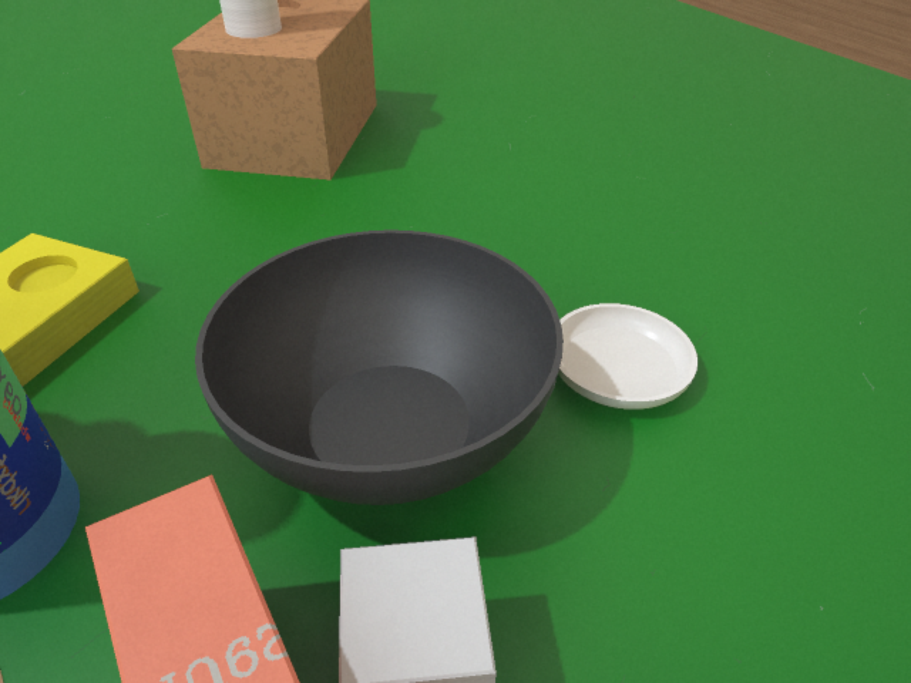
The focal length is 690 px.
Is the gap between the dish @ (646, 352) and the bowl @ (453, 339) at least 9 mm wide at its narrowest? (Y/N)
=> Y
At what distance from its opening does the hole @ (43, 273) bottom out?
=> 5 mm
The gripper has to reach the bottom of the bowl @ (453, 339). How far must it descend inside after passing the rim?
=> 40 mm
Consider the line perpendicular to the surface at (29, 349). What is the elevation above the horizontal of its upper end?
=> 0°
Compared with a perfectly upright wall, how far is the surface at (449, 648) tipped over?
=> 90°
